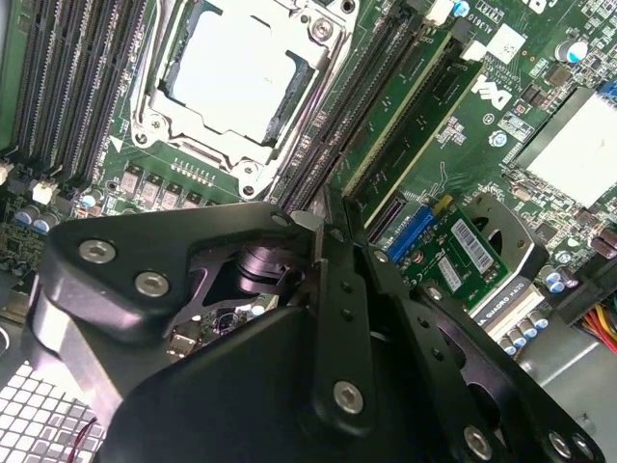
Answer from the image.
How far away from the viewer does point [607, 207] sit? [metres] 0.203
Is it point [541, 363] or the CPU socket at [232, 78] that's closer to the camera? CPU socket at [232, 78]
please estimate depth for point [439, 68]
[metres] 0.164
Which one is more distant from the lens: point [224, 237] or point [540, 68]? point [540, 68]
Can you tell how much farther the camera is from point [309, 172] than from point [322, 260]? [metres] 0.081
